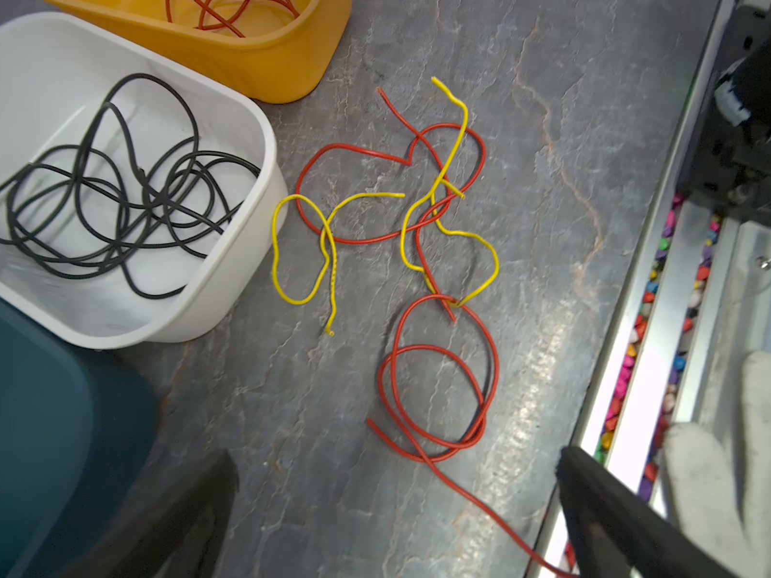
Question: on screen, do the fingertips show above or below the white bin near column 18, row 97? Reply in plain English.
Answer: The fingertips appear below the white bin near column 18, row 97 in the image.

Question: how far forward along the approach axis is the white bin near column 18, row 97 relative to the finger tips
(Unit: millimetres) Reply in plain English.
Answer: Moving straight along its axis, the tool tip reaches the level of the white bin near column 18, row 97 after 228mm.

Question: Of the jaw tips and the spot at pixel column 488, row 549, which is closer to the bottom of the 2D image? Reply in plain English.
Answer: The spot at pixel column 488, row 549 is closer to the bottom edge than the jaw tips.

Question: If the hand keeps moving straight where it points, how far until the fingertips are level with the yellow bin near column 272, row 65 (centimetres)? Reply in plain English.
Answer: Looking down the gripper's axis, the fingertips are behind the yellow bin near column 272, row 65 by 22.0cm.

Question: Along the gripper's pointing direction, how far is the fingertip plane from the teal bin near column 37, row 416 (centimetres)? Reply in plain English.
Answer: The gripper's remaining advance to be level with the teal bin near column 37, row 416 is 10.0cm.

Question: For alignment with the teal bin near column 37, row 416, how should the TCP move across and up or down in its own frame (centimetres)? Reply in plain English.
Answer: Aligning the claw with the teal bin near column 37, row 416 in the gripper's frame takes 23.5cm to the left and 8.5cm down.

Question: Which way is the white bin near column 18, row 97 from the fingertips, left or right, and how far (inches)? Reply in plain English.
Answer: To line the gripper up with the white bin near column 18, row 97, it needs to move 11.2in to the left.

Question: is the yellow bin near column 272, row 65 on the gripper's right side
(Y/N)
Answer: N

